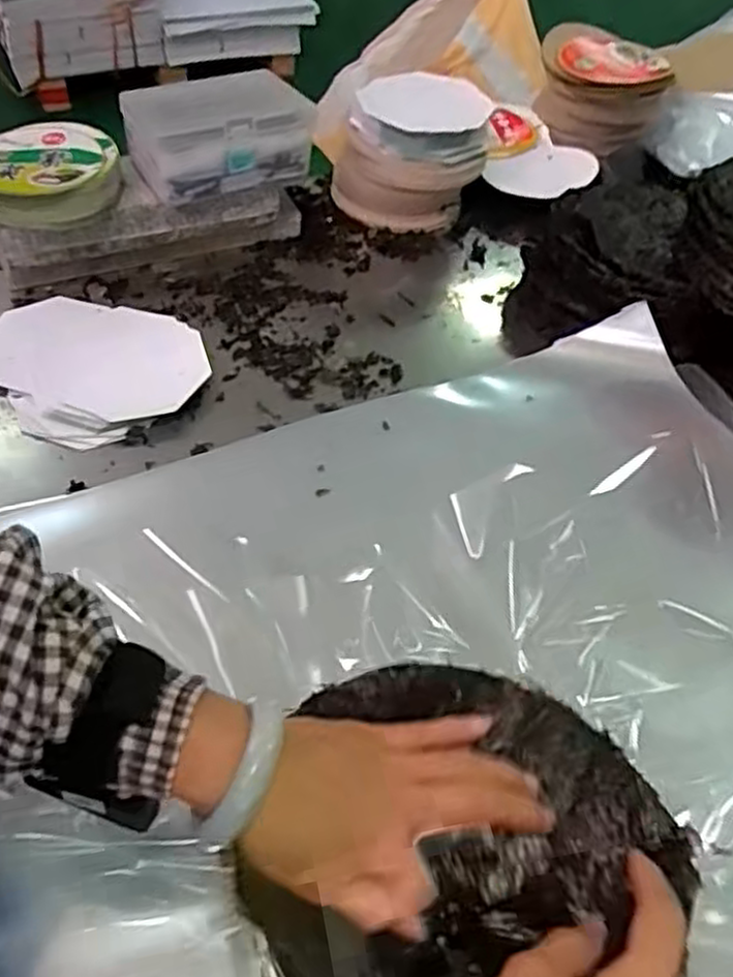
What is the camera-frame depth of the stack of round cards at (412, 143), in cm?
89.8
